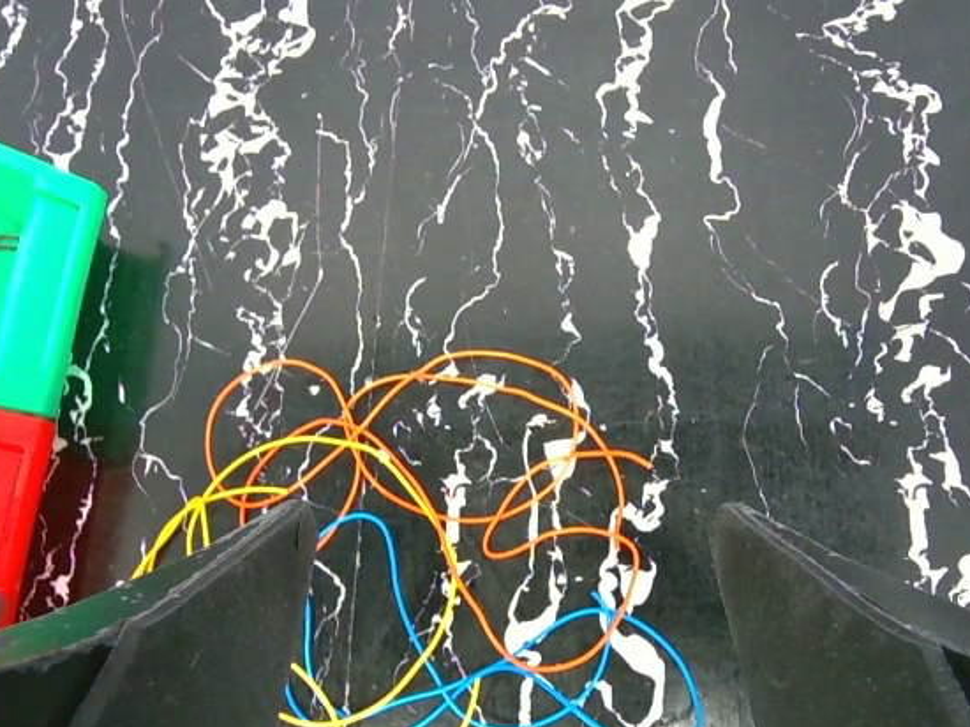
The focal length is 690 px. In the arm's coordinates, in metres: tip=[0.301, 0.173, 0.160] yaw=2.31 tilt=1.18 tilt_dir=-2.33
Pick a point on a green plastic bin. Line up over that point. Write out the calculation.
Green plastic bin: at (16, 299)
Where the gripper would land: (576, 582)
Offset right in the image ~ -0.245 m
Offset up in the image ~ 0.126 m
Image right, in the arm's axes = (cos(yaw), sin(yaw)) = (cos(2.31), sin(2.31)) = (-0.674, 0.739)
Image up, in the arm's axes = (-sin(yaw), cos(yaw)) = (-0.739, -0.674)
Move = offset right * image right + offset up * image up = -0.245 * (-0.674, 0.739) + 0.126 * (-0.739, -0.674) = (0.072, -0.266) m
Goal = tip + move = (0.301, 0.173) + (0.072, -0.266) = (0.373, -0.093) m
Distance to move = sqrt(0.072**2 + (-0.266)**2) = 0.276 m
Lined up already (within 0.02 m)? 0.276 >= 0.02, so no
